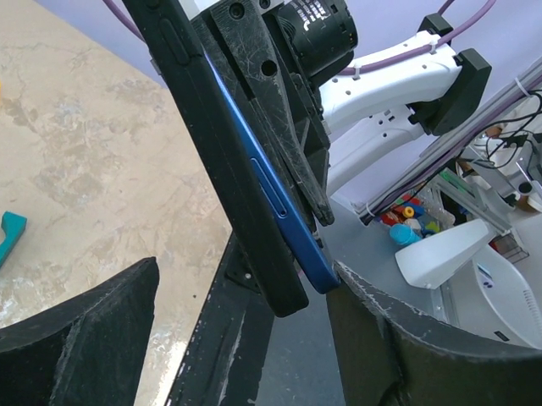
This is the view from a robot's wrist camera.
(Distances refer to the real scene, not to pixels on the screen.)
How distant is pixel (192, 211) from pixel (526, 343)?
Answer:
97 cm.
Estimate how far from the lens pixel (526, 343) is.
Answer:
99 cm.
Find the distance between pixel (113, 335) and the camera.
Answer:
10 cm.
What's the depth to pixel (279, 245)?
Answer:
11 cm.
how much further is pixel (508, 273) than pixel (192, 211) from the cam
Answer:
56 cm.
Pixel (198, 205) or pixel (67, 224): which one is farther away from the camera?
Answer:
Pixel (198, 205).
